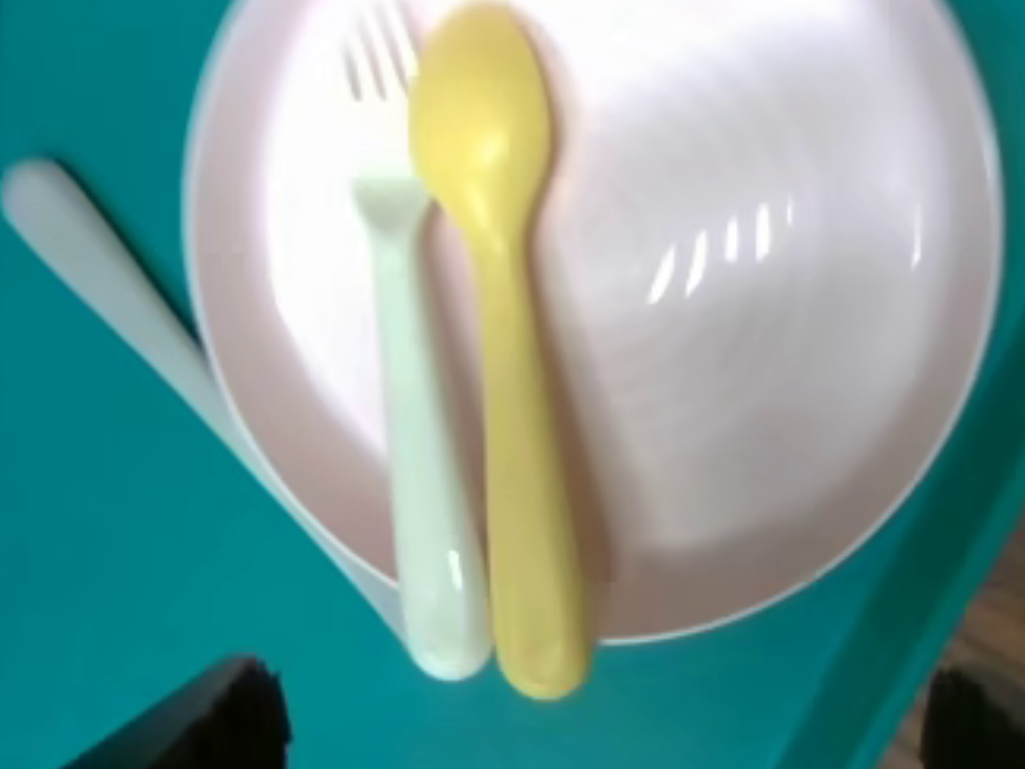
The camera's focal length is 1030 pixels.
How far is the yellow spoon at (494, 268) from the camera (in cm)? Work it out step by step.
Physical size ≈ 15.9 cm
Endpoints: (468, 8), (537, 697)
Size in pixels = √((537 − 468)² + (697 − 8)²) = 692 px
Distance from the camera = focal length × physical size / size in pixels = 1030 × 15.9 / 692 = 23.7 cm
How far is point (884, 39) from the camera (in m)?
0.21
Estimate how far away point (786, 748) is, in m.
0.25
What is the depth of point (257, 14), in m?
0.24
